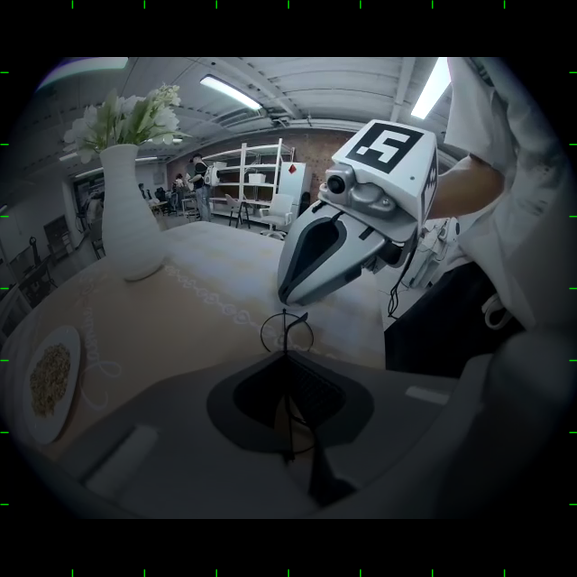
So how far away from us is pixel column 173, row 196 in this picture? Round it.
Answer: 11 feet
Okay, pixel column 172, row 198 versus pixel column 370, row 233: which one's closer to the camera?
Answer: Pixel column 370, row 233
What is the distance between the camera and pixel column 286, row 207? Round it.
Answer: 8 feet
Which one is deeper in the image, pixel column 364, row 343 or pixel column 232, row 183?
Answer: Pixel column 232, row 183
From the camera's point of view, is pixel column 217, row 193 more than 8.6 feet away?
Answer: Yes
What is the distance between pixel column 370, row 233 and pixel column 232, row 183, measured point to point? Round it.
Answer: 14 feet
